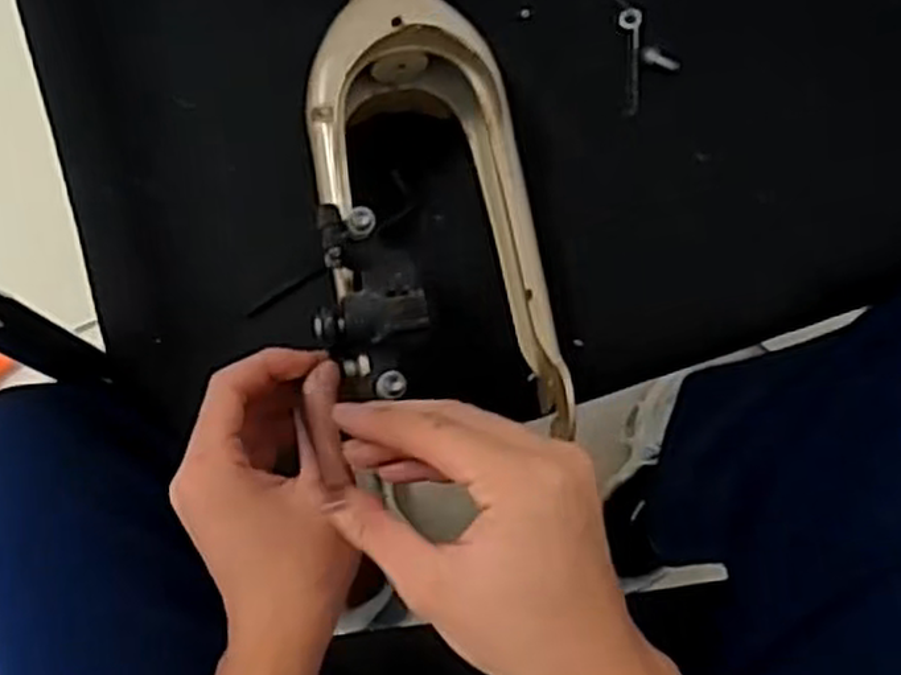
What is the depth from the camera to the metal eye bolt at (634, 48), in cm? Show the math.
Opposite edges: (629, 5), (629, 115)
Physical size across the line of sight ≈ 5.6 cm
Apparent size = 115 - 5 = 110 px
Focal length ≈ 950 px
Depth = focal length × physical size / apparent size = 950 × 5.6 / 110 = 48.4 cm
